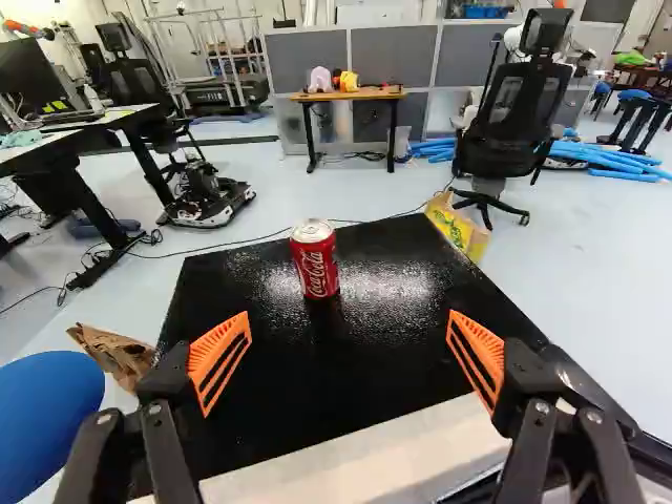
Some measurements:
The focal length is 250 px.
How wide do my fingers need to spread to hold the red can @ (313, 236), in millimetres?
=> That'd be about 50 millimetres.
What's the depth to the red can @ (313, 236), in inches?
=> That's 11.7 inches.
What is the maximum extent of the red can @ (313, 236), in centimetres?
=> About 10.9 centimetres, I think.
